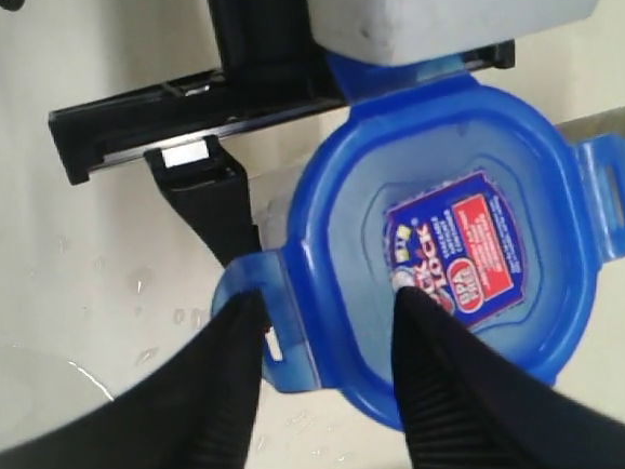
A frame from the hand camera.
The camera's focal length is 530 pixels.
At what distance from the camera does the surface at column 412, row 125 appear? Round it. 5 in.
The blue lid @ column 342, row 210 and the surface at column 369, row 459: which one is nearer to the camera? The blue lid @ column 342, row 210.
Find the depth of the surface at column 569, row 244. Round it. 6 in.
